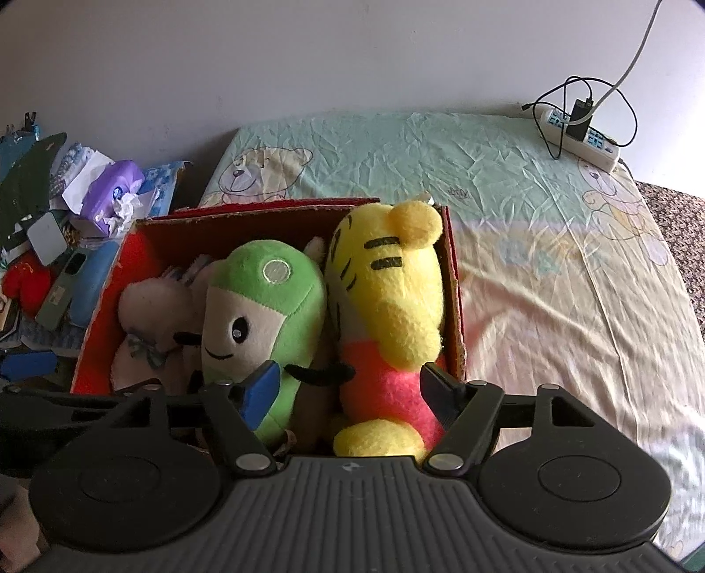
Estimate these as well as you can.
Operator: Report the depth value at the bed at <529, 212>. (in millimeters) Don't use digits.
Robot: three hundred ninety-six millimetres
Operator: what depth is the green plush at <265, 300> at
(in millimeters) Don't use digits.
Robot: one hundred sixty-two millimetres
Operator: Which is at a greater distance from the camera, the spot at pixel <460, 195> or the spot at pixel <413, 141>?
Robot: the spot at pixel <413, 141>
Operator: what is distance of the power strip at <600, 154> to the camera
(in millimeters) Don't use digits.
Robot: four hundred eighteen millimetres
